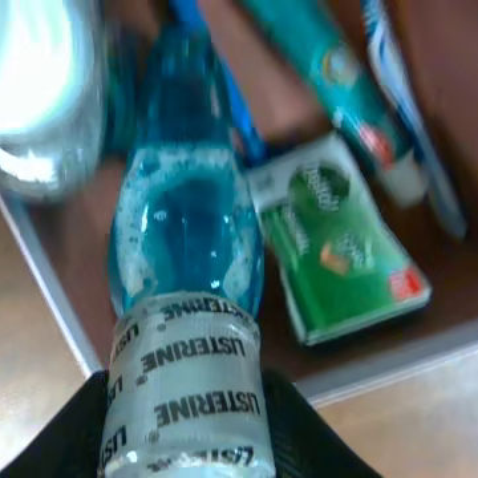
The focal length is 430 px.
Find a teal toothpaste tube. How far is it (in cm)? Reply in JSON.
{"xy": [300, 28], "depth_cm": 20.8}
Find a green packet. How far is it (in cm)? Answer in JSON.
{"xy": [353, 279], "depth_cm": 18.6}
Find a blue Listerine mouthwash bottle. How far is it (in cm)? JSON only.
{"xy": [185, 420], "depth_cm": 6.7}
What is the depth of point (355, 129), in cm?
21.8
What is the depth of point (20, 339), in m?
0.260
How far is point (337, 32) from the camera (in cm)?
21.2
